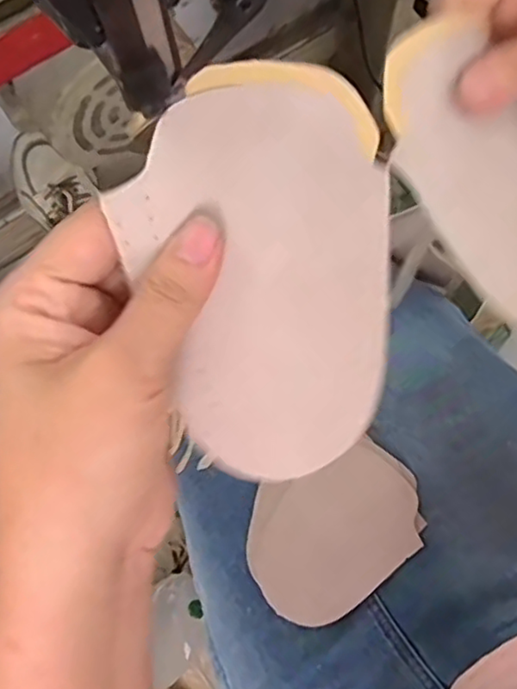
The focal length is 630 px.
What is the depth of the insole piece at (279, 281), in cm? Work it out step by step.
Endpoints: (252, 78), (252, 480)
Actual size ≈ 13.2 cm
Size in pixels = 480 - 78 = 402 px
Distance = focal length × actual size / size in pixels = 630 × 13.2 / 402 = 20.7 cm
